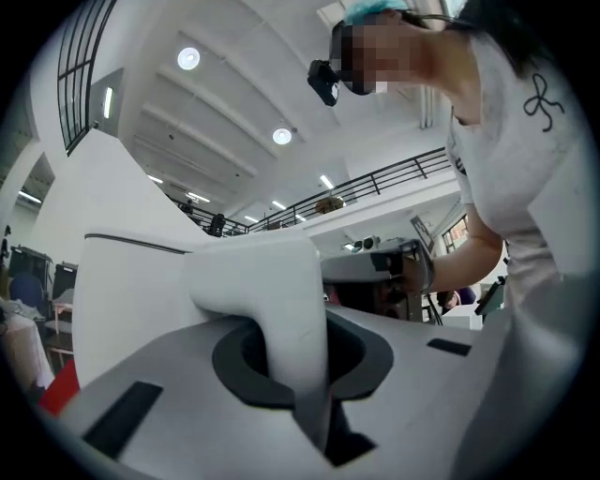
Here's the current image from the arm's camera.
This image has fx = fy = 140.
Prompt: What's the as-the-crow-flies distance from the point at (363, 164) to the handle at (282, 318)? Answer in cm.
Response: 450.8 cm

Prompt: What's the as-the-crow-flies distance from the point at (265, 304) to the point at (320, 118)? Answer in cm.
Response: 485.8 cm

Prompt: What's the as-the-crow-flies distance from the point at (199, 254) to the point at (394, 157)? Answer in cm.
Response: 464.3 cm

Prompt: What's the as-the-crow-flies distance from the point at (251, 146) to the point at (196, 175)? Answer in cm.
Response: 252.4 cm

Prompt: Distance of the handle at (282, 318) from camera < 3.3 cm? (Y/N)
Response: N

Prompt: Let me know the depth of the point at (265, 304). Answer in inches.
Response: 3.1 in

